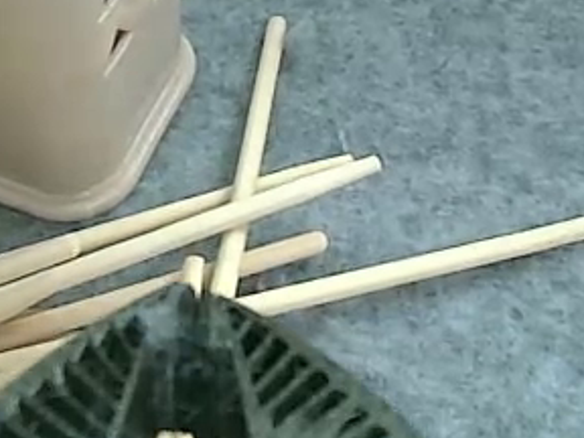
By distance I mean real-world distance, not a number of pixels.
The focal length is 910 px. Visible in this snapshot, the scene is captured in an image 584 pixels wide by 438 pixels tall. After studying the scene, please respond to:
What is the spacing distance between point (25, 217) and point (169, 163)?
0.128 ft

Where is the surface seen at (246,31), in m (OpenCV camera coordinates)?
(-0.014, -0.056, 0.268)

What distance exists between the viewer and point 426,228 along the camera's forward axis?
0.233 m

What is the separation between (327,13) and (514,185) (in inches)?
3.09

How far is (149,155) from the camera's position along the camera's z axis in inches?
9.33

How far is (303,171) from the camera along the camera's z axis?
0.236m

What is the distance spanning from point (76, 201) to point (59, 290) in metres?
0.030

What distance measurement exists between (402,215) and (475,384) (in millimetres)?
46

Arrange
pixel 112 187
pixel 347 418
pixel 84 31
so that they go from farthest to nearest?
pixel 112 187, pixel 84 31, pixel 347 418

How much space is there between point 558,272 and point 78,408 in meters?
0.159

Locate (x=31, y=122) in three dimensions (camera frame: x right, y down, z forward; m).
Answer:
(-0.058, -0.022, 0.202)

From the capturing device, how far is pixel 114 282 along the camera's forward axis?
8.51 inches

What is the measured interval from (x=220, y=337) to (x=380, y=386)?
0.346ft

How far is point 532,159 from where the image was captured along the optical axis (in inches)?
9.75

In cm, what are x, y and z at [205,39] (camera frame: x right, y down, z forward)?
(-2.5, -5.3, 26.5)

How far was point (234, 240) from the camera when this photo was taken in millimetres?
210

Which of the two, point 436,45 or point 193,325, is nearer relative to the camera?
point 193,325

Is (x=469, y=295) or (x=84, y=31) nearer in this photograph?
(x=84, y=31)

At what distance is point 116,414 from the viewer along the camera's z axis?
97 millimetres

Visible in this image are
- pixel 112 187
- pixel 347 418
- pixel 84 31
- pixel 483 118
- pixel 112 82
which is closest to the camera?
pixel 347 418

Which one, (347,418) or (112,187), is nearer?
(347,418)

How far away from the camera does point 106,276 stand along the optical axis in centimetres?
21.7

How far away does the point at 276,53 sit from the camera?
0.257 metres
